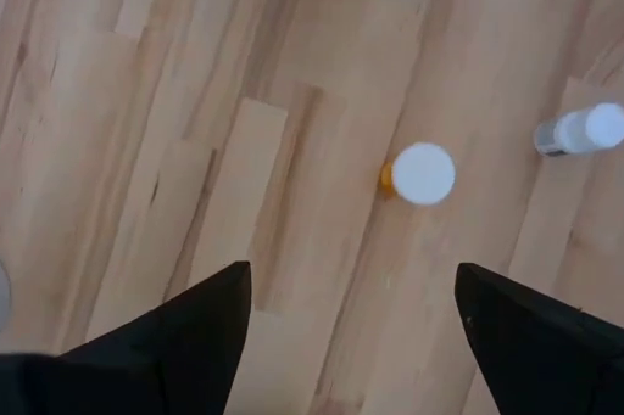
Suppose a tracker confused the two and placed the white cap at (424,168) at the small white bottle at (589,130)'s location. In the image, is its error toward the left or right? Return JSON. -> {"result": "right"}
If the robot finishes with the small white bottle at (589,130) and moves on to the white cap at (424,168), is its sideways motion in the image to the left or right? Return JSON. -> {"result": "left"}
